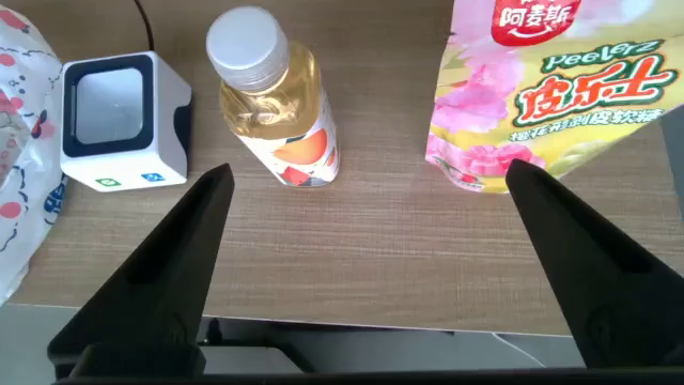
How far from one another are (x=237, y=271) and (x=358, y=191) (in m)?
0.142

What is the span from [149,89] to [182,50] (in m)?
0.123

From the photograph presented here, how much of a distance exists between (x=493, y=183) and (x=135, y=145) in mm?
324

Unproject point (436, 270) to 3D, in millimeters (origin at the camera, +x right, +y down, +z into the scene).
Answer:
(90, 74, 327)

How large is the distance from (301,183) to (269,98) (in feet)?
0.456

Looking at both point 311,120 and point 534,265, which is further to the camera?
point 534,265

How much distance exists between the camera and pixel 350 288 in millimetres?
328

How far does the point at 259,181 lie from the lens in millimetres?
365

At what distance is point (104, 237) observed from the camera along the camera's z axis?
356 millimetres

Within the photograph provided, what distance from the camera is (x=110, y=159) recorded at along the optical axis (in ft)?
1.025

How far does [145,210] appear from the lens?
0.362 metres

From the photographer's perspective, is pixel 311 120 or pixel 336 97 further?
pixel 336 97

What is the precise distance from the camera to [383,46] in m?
0.411

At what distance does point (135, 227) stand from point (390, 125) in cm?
28.8

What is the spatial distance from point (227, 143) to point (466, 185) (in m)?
0.254

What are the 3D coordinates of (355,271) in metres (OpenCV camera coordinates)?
(0.014, 0.076, 0.332)

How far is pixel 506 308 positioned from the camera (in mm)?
313

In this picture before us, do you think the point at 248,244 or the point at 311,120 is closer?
the point at 311,120

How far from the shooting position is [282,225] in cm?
34.9

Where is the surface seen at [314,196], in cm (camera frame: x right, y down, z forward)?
(-2.7, 0.5, 35.7)

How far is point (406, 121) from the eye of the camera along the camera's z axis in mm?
377
